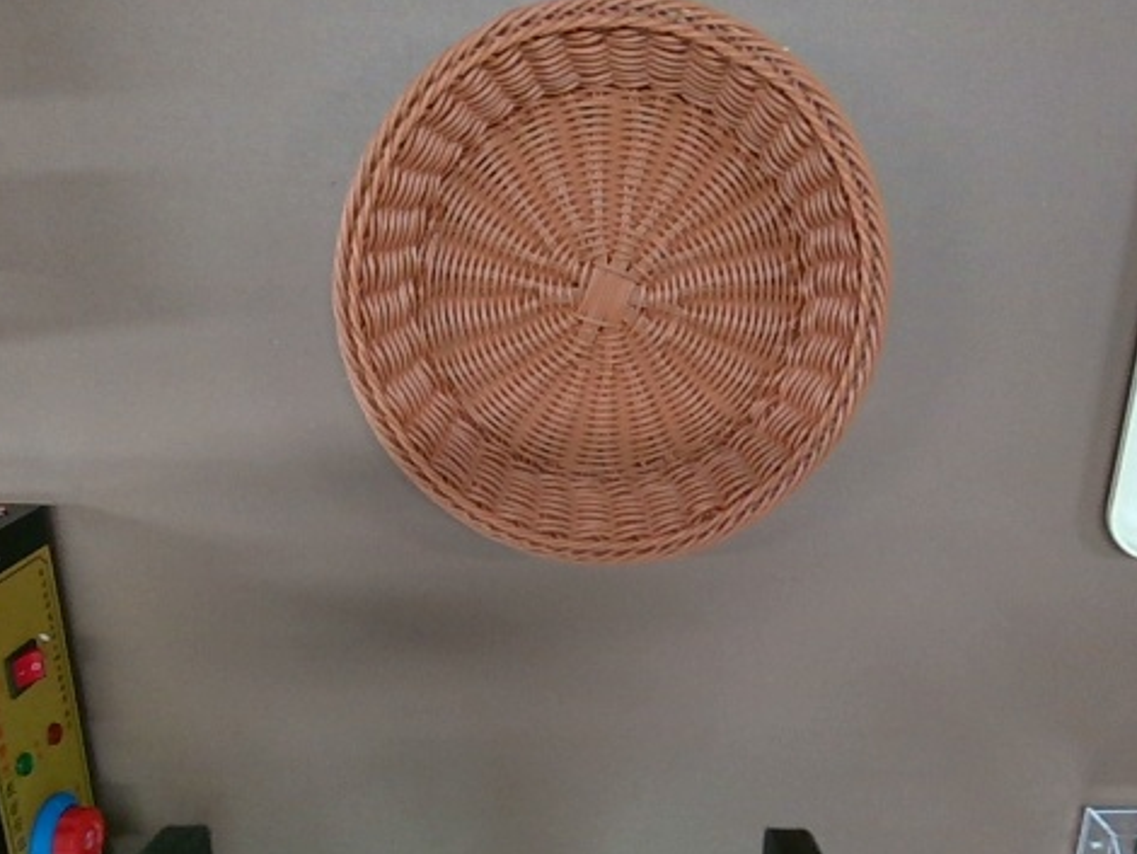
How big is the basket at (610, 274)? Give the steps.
Actual size ≈ 29.1 cm
Edges: (412, 477), (812, 77)
Size in pixels = sqrt((812 - 412)^2 + (477 - 77)^2) = 566 px
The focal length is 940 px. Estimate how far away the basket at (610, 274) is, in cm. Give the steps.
Depth = focal length * actual size / size in pixels = 940 * 29.1 / 566 = 48.3 cm
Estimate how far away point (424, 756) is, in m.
0.648
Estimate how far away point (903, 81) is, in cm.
51.2
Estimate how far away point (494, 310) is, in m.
0.539
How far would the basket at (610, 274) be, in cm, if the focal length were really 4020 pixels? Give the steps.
Depth = focal length * actual size / size in pixels = 4020 * 29.1 / 566 = 206.7 cm
